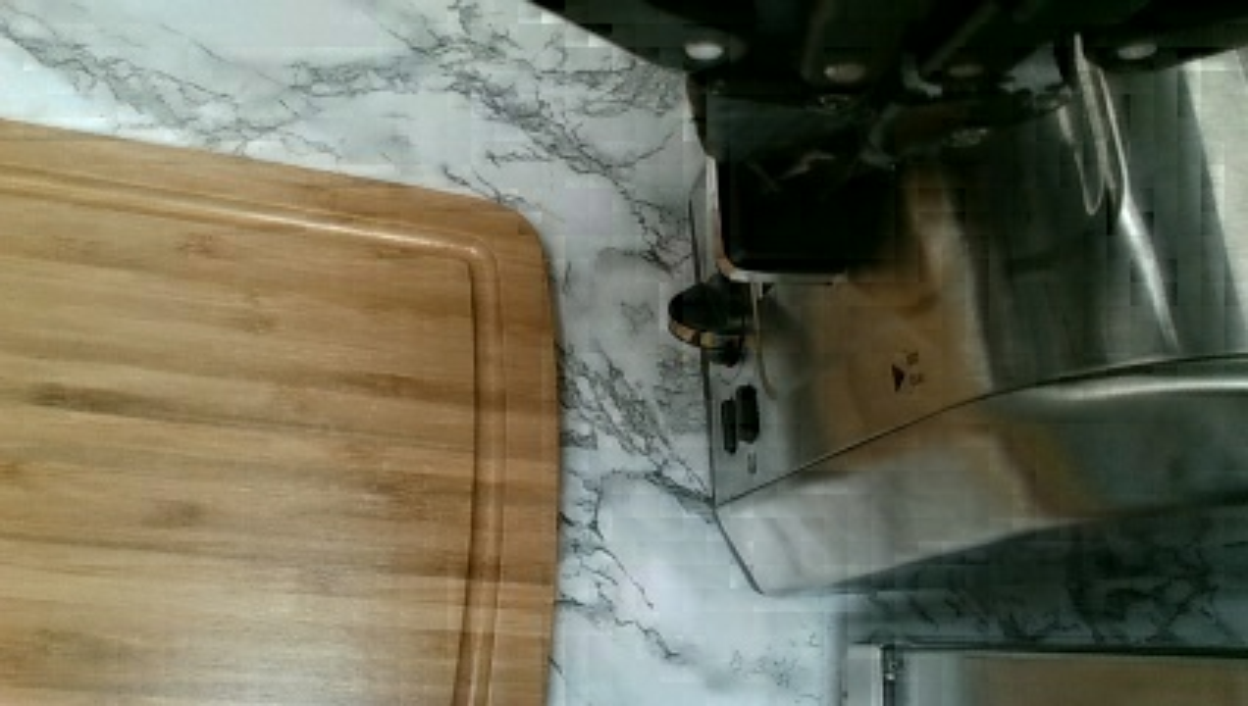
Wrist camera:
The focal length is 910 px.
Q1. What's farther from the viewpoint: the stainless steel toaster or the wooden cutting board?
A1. The wooden cutting board.

